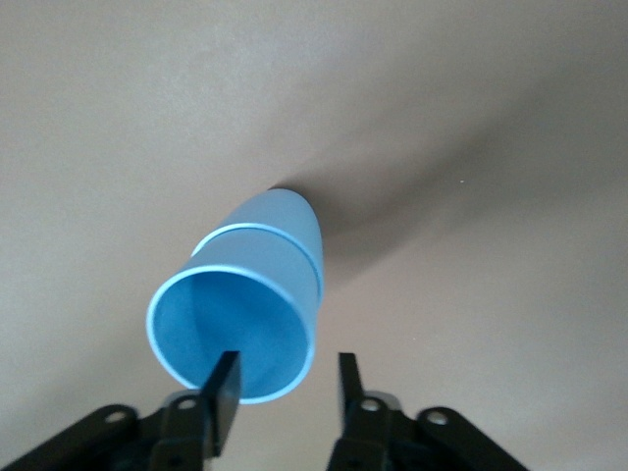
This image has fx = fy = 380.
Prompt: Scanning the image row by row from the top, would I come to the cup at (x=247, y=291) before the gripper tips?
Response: yes

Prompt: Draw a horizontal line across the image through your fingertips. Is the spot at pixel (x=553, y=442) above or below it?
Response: below

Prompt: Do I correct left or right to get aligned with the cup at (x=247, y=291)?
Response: left

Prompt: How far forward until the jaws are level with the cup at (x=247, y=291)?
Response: approx. 7.1 centimetres

